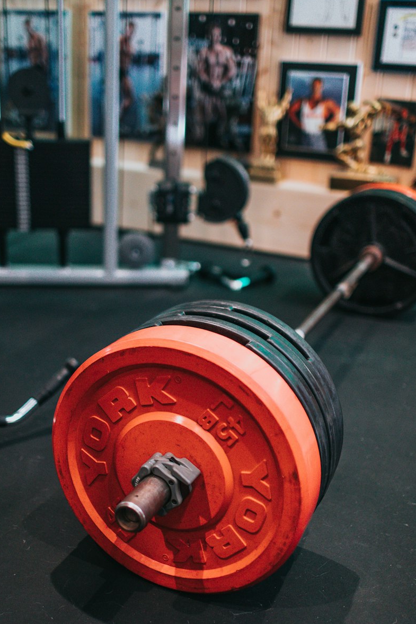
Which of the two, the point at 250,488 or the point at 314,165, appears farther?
the point at 314,165

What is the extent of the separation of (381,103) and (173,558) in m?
3.64

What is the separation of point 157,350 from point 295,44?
3739mm

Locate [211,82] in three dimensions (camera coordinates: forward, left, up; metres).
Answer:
(4.72, -0.02, 1.60)

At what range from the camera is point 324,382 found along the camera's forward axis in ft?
5.36

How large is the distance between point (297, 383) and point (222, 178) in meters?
2.60

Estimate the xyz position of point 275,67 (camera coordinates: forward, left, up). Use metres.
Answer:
(4.67, -0.46, 1.68)

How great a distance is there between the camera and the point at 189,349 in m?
1.40

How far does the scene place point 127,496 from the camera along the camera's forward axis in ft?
4.39

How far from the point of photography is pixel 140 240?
391 cm

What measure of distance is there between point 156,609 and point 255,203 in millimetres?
3597

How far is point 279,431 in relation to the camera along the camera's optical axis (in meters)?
1.34

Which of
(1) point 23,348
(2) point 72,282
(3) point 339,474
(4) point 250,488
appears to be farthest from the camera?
(2) point 72,282

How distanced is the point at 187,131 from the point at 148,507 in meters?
4.02

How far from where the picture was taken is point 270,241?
4784mm

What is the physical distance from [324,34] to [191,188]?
1585 mm

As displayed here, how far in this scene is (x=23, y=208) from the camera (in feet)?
12.2

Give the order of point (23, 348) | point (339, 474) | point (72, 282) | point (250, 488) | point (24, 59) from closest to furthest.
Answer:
point (250, 488), point (339, 474), point (23, 348), point (72, 282), point (24, 59)

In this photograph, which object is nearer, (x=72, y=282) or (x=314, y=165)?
(x=72, y=282)

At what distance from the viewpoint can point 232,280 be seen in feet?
13.2

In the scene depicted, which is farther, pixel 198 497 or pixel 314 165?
pixel 314 165

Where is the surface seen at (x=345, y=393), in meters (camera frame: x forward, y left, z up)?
(2.73, -0.56, -0.34)

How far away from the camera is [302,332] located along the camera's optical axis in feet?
7.82
